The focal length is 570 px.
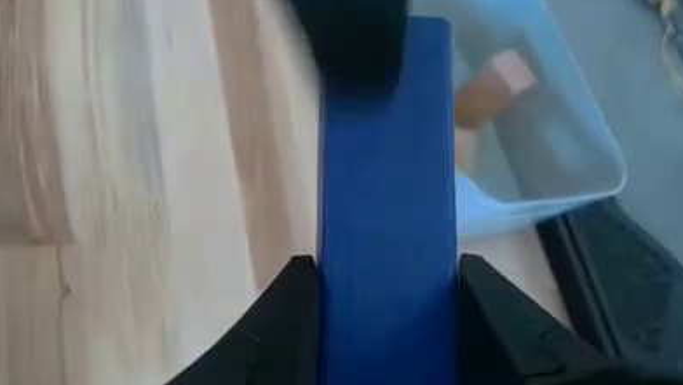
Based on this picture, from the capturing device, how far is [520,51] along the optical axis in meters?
0.435

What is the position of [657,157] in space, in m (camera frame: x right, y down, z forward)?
(1.285, -0.143, 2.383)

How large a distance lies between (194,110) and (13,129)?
0.327 feet

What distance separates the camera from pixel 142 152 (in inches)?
12.24

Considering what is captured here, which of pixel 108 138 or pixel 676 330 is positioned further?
pixel 676 330

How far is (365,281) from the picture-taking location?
0.097 m

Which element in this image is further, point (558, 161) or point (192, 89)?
point (558, 161)

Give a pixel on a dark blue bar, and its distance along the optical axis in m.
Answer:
[389,220], 0.100 m

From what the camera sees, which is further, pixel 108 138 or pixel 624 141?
pixel 624 141

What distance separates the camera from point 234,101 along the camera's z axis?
35.6cm

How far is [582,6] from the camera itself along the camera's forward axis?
104.53 inches

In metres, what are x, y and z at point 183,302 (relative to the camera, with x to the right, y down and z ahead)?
(-0.081, 0.056, 0.286)

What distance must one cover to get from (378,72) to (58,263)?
23.2 centimetres

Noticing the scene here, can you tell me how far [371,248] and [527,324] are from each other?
3.0 cm

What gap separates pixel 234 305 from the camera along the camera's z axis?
29.9 cm

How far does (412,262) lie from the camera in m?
0.099

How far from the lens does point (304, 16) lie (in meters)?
0.084

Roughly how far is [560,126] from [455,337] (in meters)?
0.365
